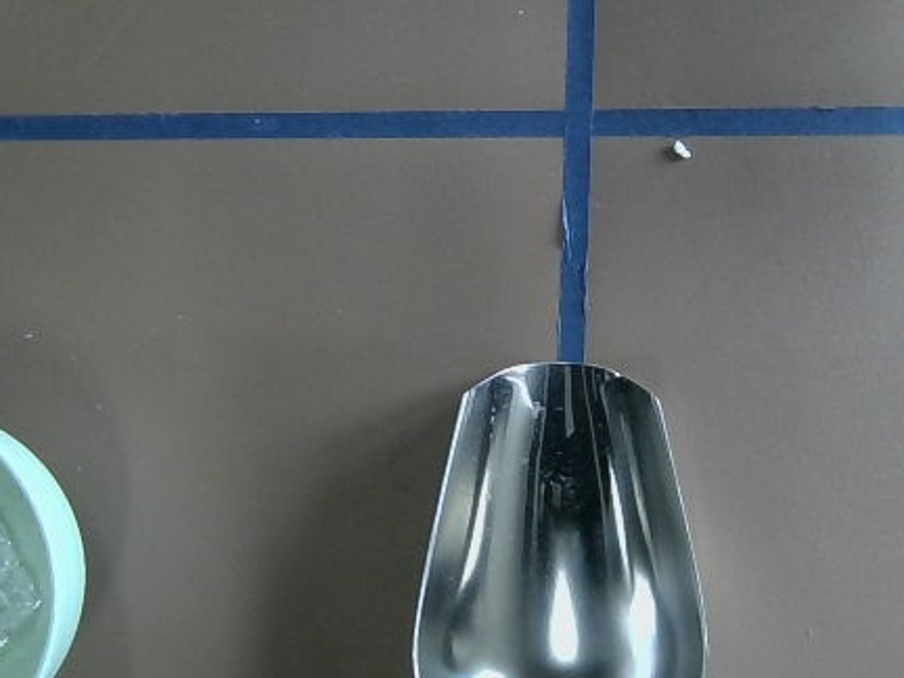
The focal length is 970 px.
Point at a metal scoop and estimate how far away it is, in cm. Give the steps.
Position in the image: (559, 639)
Edges: (418, 605), (703, 652)
Size in the image = sqrt((703 - 418)^2 + (652 - 605)^2) = 289 px
Real size: about 10.0 cm
Depth = focal length * real size / size in the image = 970 * 10.0 / 289 = 33.6 cm
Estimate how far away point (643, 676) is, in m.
0.333
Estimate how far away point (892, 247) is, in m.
0.352
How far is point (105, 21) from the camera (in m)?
0.382
